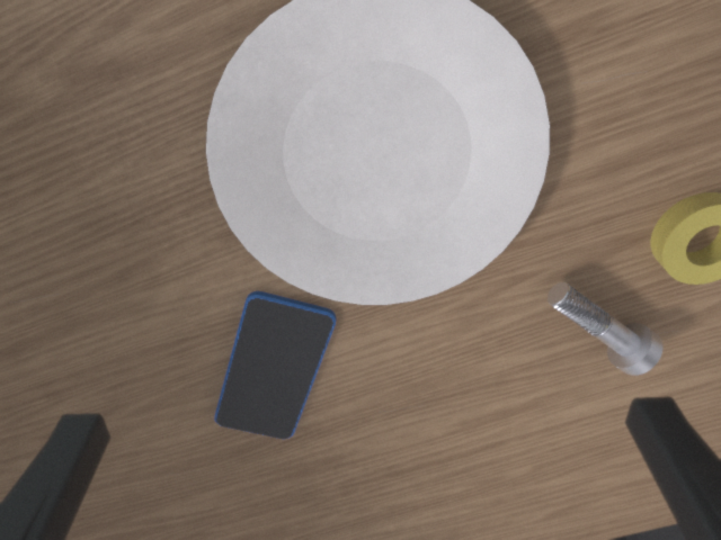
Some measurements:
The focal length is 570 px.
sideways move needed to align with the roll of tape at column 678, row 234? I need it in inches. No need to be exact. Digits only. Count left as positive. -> -9
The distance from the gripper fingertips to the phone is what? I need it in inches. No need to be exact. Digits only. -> 14
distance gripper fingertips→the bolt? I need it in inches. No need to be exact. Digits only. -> 15
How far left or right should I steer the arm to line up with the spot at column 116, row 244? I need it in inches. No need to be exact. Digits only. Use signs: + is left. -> +7
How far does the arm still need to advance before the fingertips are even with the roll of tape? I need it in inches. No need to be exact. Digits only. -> 10
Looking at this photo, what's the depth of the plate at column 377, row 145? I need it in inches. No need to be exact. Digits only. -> 14
